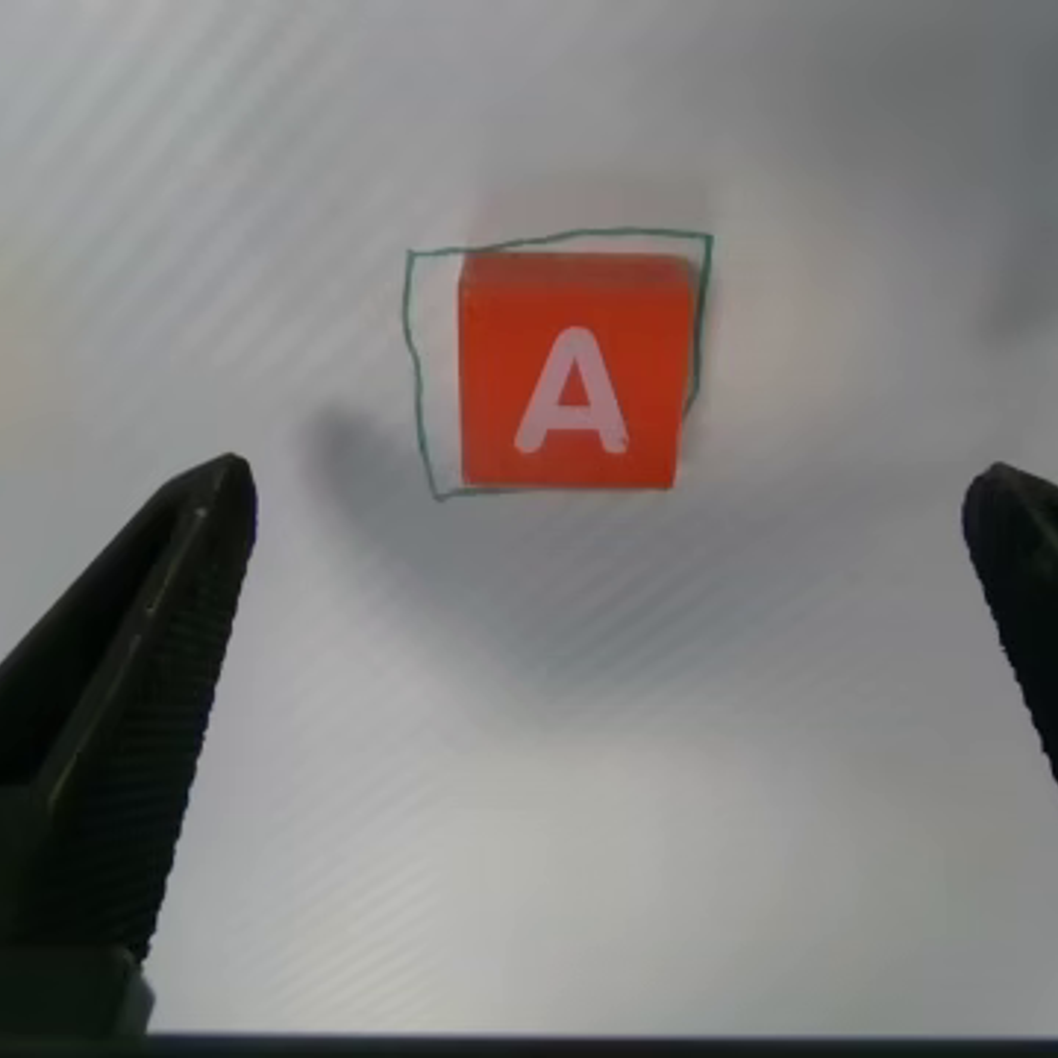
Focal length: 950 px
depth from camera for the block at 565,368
It's about 12.4 centimeters away.

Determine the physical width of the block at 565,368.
I'd estimate 3.0 centimeters.

